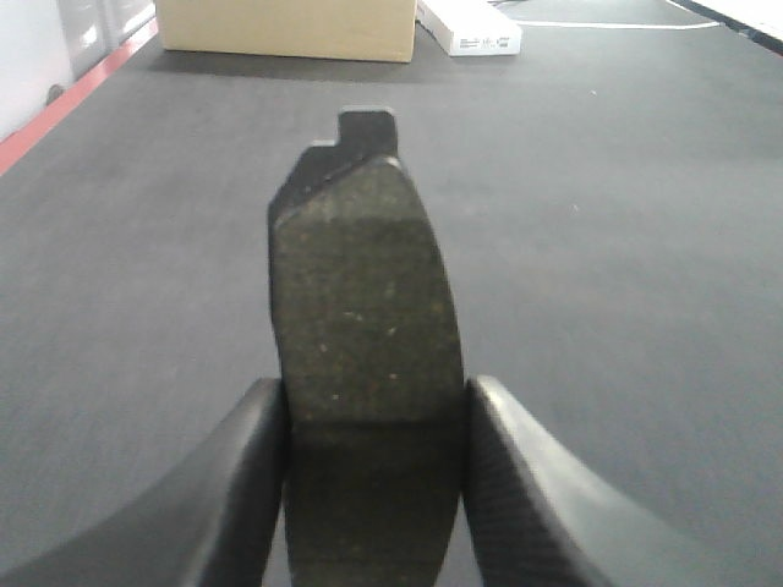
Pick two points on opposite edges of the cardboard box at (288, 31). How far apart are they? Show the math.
Real size ≈ 44.1 cm
Edge pixels: (160, 31), (414, 31)
Apparent size = 414 − 160 = 254 px
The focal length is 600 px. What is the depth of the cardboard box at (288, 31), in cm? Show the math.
Distance from the camera = focal length × real size / apparent size = 600 × 44.1 / 254 = 104.2 cm
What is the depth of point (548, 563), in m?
0.074
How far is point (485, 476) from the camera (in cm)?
11.1
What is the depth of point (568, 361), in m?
0.460
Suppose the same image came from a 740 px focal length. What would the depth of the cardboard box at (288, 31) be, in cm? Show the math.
Distance from the camera = focal length × real size / apparent size = 740 × 44.1 / 254 = 128.5 cm
